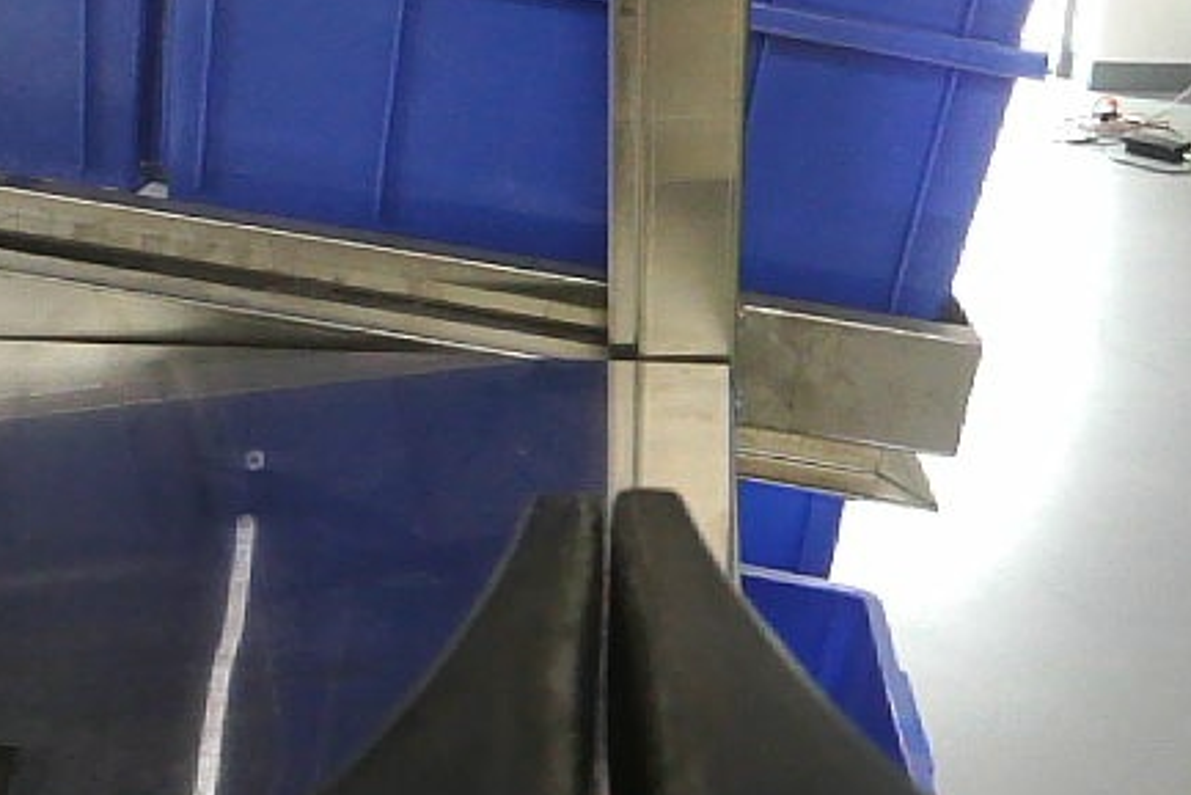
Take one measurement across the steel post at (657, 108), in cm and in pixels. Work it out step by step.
Actual size ≈ 6.4 cm
Opposite edges: (610, 108), (742, 110)
Size in pixels = √((742 - 610)² + (110 - 108)²) = 132 px
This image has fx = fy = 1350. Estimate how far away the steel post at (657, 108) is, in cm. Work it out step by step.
Distance from the camera = focal length × actual size / size in pixels = 1350 × 6.4 / 132 = 65.5 cm
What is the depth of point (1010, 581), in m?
2.256
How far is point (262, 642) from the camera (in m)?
0.445
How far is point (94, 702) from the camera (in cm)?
41.4
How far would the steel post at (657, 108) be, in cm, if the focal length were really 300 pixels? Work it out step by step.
Distance from the camera = focal length × actual size / size in pixels = 300 × 6.4 / 132 = 14.5 cm
